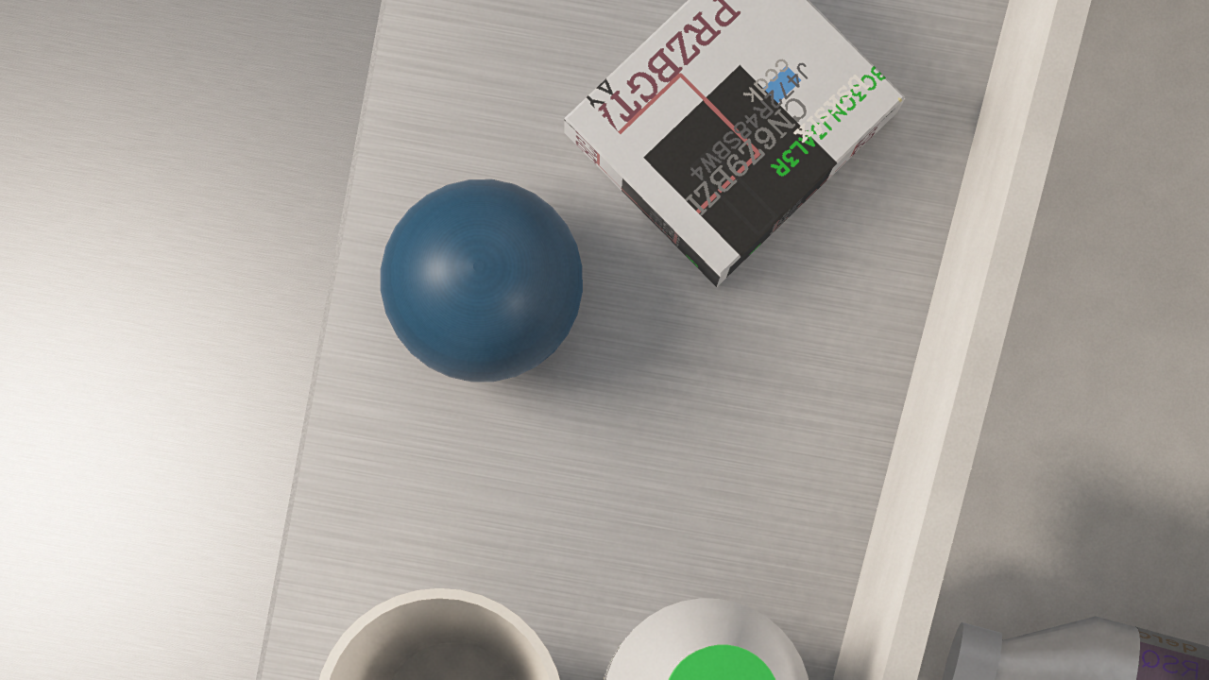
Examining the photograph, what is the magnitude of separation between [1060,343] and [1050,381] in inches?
0.52

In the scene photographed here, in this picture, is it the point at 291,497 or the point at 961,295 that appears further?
the point at 291,497

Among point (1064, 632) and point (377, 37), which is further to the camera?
point (377, 37)

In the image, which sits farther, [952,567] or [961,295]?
[952,567]

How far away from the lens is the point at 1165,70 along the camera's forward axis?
3.425ft

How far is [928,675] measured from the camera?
1.019m

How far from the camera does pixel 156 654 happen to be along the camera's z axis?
171.3cm

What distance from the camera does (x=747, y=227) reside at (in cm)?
101.1

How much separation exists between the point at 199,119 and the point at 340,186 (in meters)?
0.090

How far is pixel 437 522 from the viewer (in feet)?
3.369

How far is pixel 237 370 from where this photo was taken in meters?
1.732

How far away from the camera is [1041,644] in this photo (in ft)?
3.215

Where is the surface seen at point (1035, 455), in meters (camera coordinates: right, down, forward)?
(0.145, 0.039, 1.028)

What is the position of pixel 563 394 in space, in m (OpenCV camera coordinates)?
(-0.014, 0.018, 1.032)

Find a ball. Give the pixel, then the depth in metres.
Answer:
(482, 280), 0.970 metres

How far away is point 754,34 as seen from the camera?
3.343 ft

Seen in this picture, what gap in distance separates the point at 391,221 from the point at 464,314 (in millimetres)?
79

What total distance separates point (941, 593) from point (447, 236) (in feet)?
0.679
